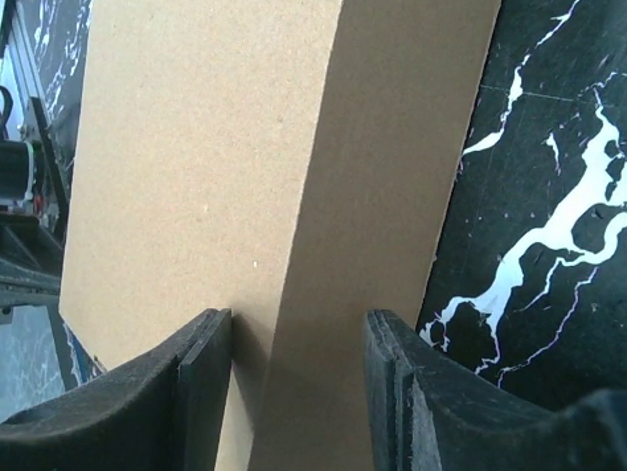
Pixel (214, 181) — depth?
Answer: It's 6.2 inches away.
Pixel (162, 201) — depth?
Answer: It's 7.2 inches away.
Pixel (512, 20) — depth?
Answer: It's 6.0 inches away.
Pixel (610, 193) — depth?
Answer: It's 5.1 inches away.
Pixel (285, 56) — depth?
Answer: It's 5.3 inches away.
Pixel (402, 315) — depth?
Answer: It's 6.4 inches away.
